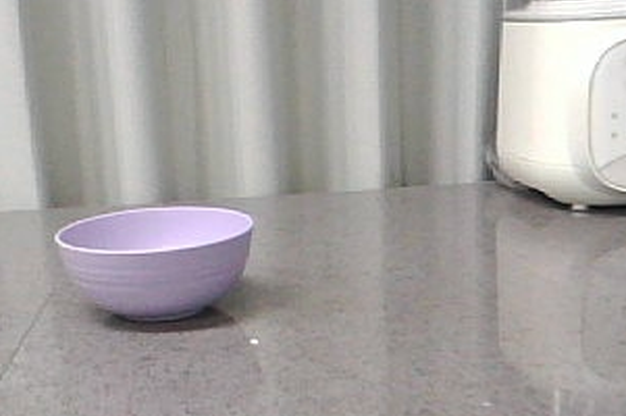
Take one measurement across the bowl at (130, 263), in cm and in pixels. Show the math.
Real size ≈ 11.6 cm
Edge pixels: (63, 263), (244, 263)
Size in pixels = 244 − 63 = 181 px
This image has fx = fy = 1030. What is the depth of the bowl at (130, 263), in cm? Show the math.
Distance = focal length × real size ÷ size in pixels = 1030 × 11.6 ÷ 181 = 66.0 cm
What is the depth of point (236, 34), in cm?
104.0
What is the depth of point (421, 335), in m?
0.620
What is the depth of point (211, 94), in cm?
107.9
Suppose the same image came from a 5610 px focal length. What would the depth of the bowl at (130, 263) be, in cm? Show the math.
Distance = focal length × real size ÷ size in pixels = 5610 × 11.6 ÷ 181 = 359.5 cm
